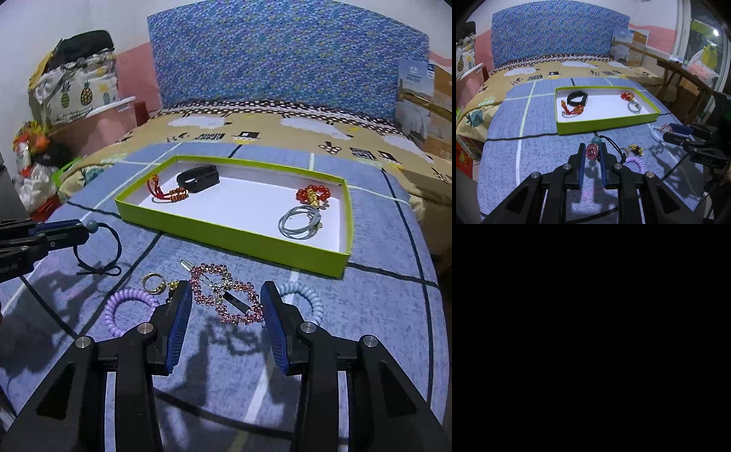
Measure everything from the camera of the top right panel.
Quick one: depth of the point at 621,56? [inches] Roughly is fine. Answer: It's roughly 48 inches from the lens.
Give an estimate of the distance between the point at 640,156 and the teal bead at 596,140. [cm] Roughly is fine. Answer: 12 centimetres or so.
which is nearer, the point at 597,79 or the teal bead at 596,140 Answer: It looks like the teal bead at 596,140 is nearer.
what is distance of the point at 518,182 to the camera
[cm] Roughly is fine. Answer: 11 centimetres from the camera.
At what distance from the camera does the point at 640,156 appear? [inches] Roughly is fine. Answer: Around 7 inches.
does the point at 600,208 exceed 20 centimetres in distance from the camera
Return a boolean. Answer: False
